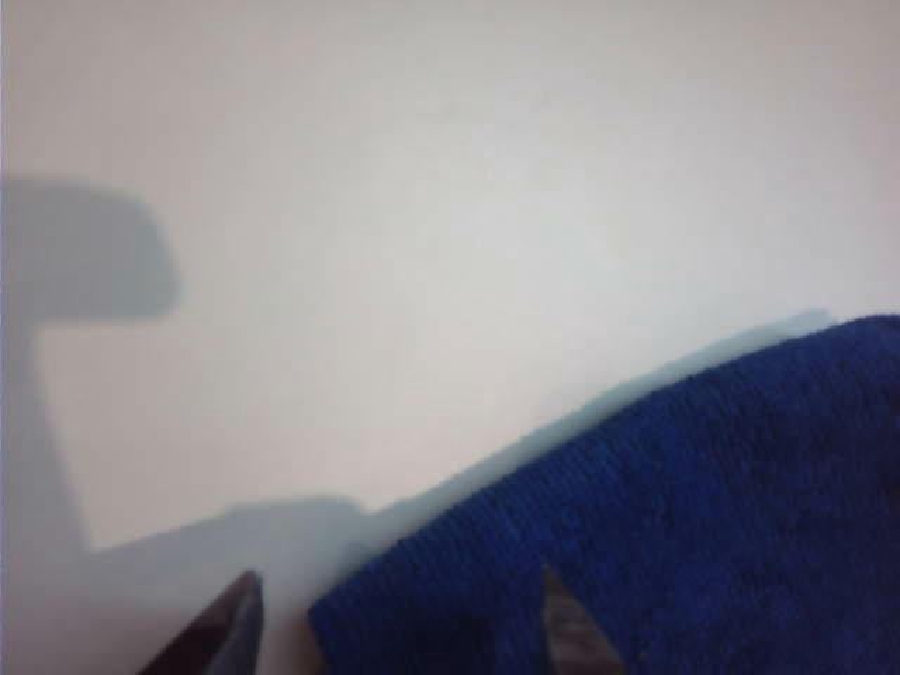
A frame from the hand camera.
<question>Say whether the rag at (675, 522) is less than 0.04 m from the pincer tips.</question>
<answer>no</answer>
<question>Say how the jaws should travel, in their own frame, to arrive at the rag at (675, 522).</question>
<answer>right: 0.054 m; down: 0.021 m; forward: 0.037 m</answer>
